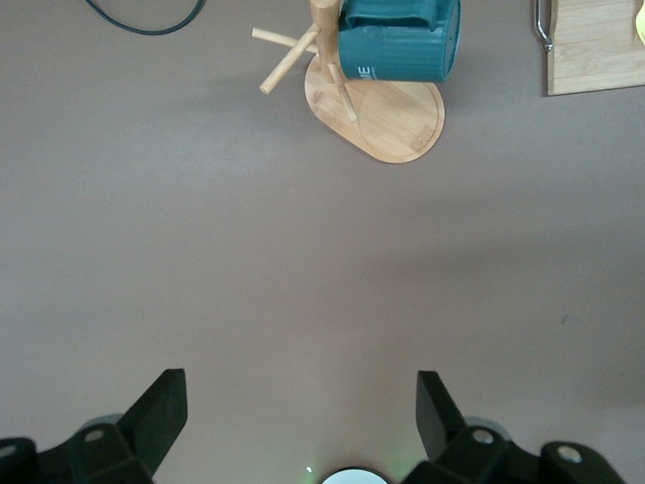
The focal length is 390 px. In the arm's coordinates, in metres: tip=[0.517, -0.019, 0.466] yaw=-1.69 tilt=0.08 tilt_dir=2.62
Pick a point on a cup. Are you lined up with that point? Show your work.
Cup: at (398, 39)
Where the gripper would land: (328, 238)
Gap right in the image ≈ 0.070 m
Gap up in the image ≈ 0.211 m
Image right, in the arm's axes = (cos(yaw), sin(yaw)) = (cos(-1.69), sin(-1.69)) = (-0.119, -0.993)
Image up, in the arm's axes = (-sin(yaw), cos(yaw)) = (0.993, -0.119)
Move = gap right × image right + gap up × image up = 0.070 × (-0.119, -0.993) + 0.211 × (0.993, -0.119) = (0.201, -0.095) m
New position = tip + move = (0.517, -0.019) + (0.201, -0.095) = (0.718, -0.114) m
Distance to move = √(0.201² + (-0.095)²) = 0.222 m
Lined up (within 0.02 m)? 0.222 ≥ 0.02, so no
